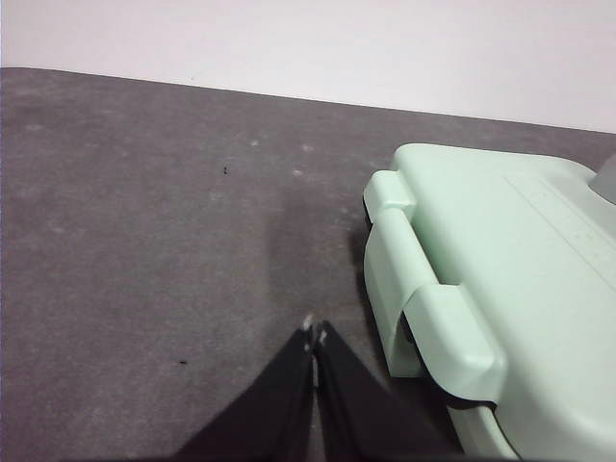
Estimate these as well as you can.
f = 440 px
Q1. Please report the distance between the lens and pixel (319, 149).
A1. roughly 53.6 centimeters

Q2. Give me the depth of pixel (102, 330).
A2. roughly 26.2 centimeters

Q3. depth from camera for pixel (247, 20)
A3. roughly 62.6 centimeters

Q4. What depth would a depth sensor at the camera report for pixel (298, 406)?
A4. roughly 9.0 centimeters

Q5. what is distance of pixel (171, 373) to the camera
A5. roughly 24.5 centimeters

